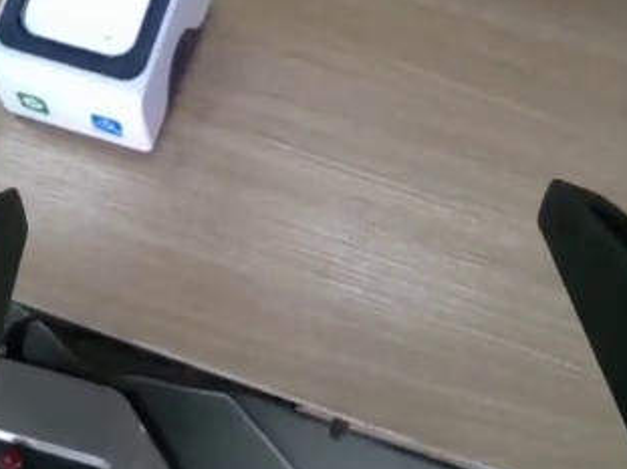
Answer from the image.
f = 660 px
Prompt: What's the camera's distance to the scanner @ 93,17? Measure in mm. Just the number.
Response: 333

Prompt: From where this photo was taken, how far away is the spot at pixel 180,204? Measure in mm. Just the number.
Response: 369

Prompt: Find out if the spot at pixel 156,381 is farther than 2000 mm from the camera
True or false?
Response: false

